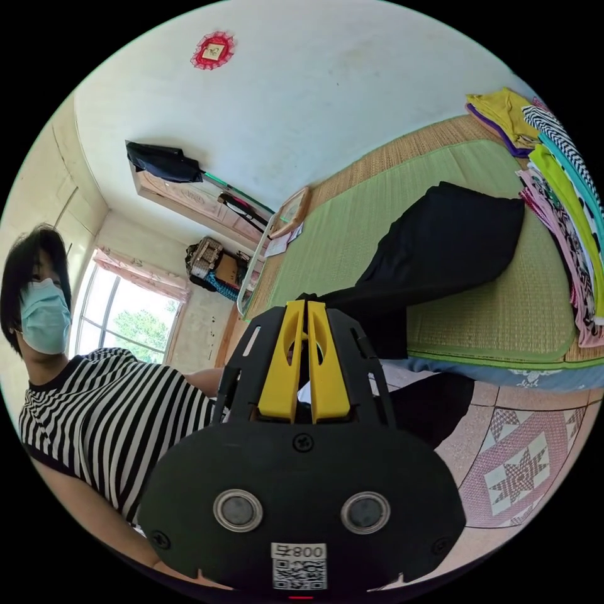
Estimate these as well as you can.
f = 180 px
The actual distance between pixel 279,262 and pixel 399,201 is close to 1009 mm.
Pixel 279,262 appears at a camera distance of 1426 mm.
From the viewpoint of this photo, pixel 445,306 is 407 mm away.
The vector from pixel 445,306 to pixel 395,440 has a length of 519 mm.
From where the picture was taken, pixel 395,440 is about 45 mm away.
